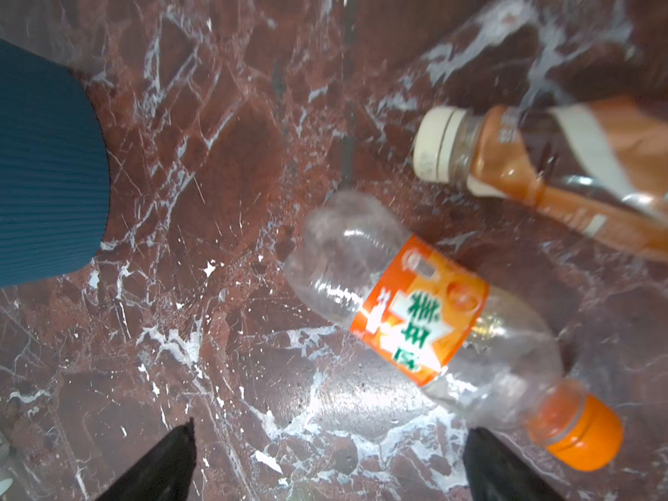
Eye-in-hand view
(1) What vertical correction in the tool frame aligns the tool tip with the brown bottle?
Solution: Just 7.0 cm up.
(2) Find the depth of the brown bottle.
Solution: It's 9.9 cm away.
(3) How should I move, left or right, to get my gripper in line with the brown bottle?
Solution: Right!
